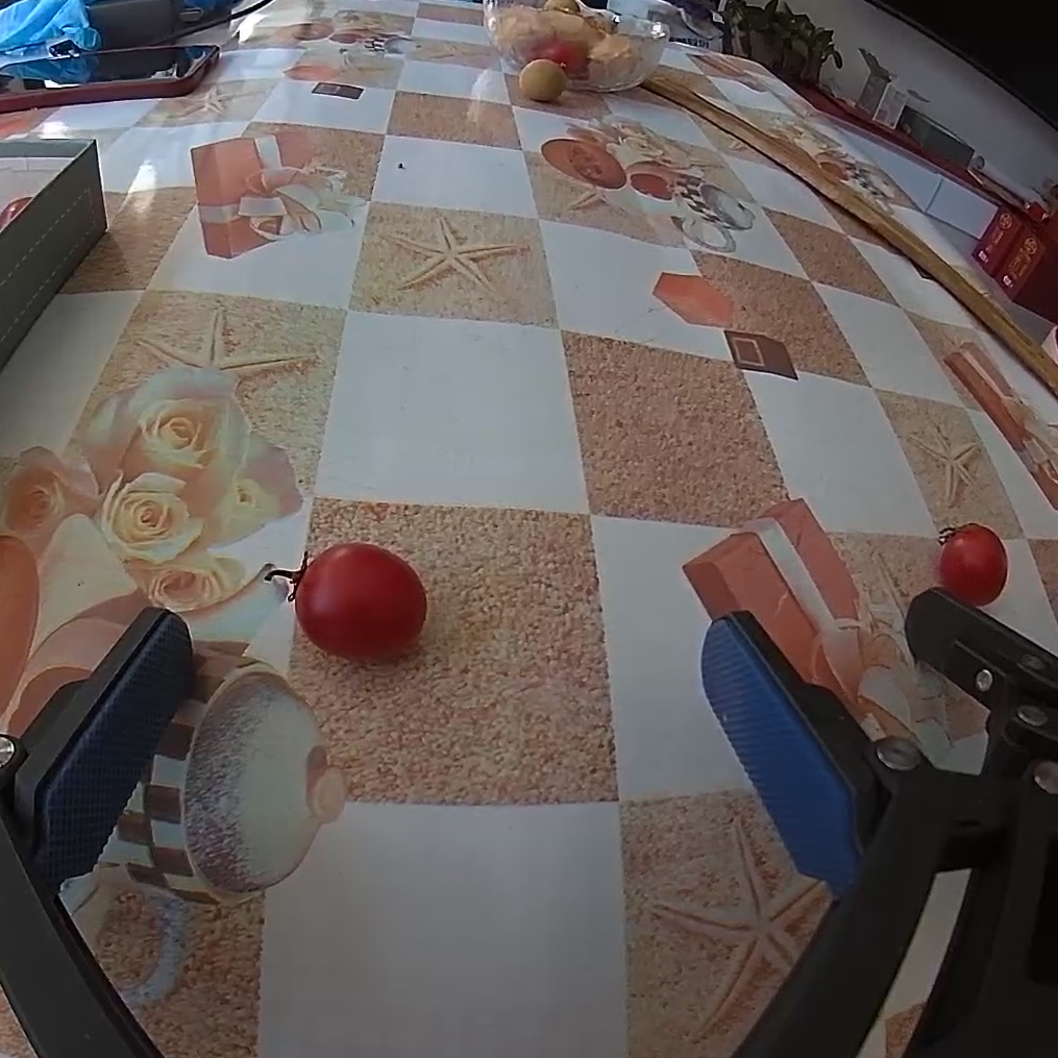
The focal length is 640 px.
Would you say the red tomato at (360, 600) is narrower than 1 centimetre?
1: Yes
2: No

2

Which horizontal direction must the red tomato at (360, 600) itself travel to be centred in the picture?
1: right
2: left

1

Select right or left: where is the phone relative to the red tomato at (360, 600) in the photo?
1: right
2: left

2

